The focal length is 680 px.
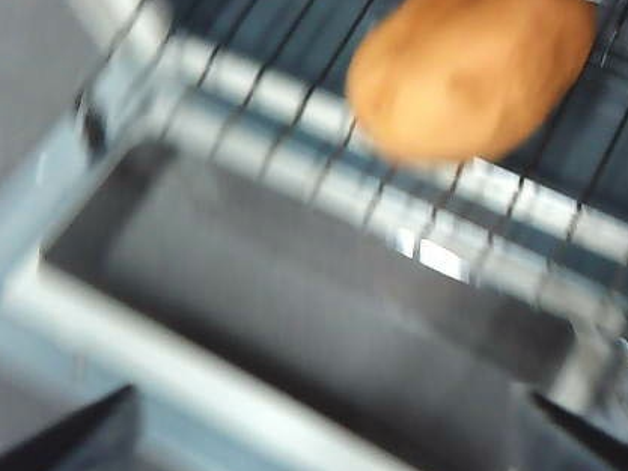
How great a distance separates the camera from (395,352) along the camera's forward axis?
0.305 m

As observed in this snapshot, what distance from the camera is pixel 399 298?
12.37 inches

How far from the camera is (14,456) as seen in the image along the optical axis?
0.096 m

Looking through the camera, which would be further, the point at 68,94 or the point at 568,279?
the point at 68,94

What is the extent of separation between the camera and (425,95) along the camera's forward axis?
0.744 ft

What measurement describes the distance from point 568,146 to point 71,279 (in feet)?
0.814

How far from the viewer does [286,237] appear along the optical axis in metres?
0.332

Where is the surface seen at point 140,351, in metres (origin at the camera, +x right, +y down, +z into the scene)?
(-0.069, 0.046, 0.272)

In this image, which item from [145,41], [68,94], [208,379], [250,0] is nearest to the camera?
[208,379]

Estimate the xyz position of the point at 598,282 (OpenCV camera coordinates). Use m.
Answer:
(0.115, 0.019, 0.270)

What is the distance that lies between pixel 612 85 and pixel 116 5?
233mm

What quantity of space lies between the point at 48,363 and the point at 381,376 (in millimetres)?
139

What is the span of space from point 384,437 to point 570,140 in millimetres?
165

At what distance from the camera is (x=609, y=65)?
33.4cm

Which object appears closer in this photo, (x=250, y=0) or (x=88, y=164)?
(x=88, y=164)

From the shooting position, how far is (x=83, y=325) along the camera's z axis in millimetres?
278

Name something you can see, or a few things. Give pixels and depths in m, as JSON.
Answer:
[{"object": "potato", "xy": [470, 57], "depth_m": 0.219}]

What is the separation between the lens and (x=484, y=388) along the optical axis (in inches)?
11.61
